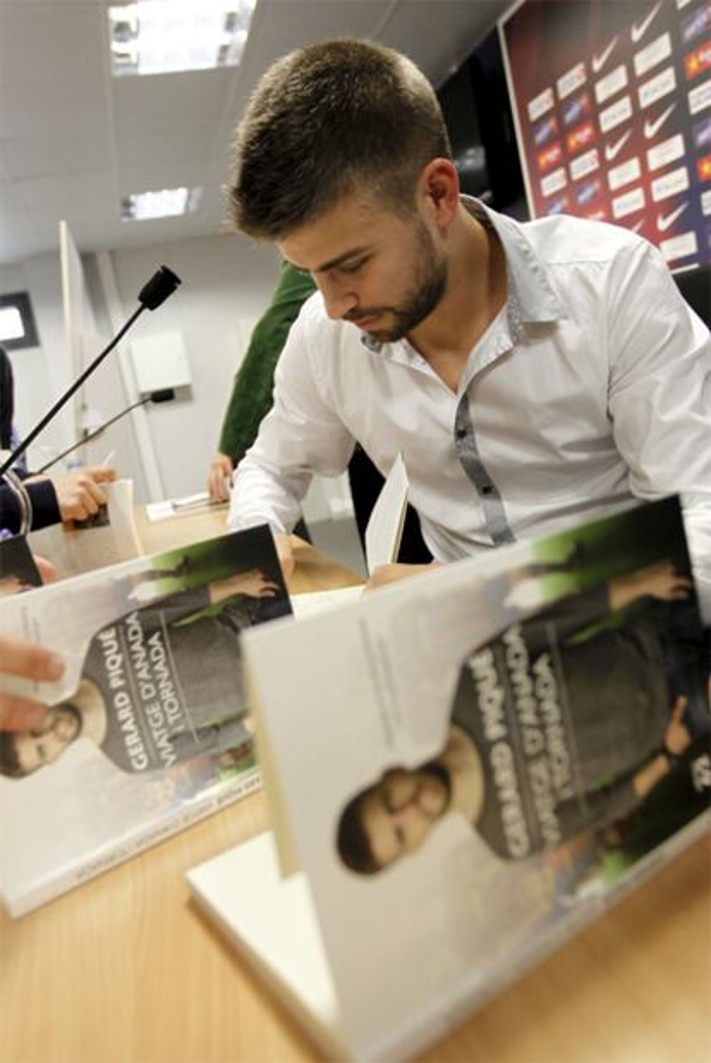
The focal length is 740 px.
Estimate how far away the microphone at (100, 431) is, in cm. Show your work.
Edges: (34, 471), (175, 392)
Actual span parallel to the image plane ≈ 29.4 cm
Span in pixels = √((175 - 34)² + (471 - 392)²) = 162 px
Depth = focal length × actual span / span in pixels = 740 × 29.4 / 162 = 134.3 cm
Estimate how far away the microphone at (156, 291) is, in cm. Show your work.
Edges: (140, 306), (174, 272)
Actual span parallel to the image plane ≈ 5.5 cm
Span in pixels = √((174 - 140)² + (306 - 272)²) = 48 px
Depth = focal length × actual span / span in pixels = 740 × 5.5 / 48 = 84.8 cm
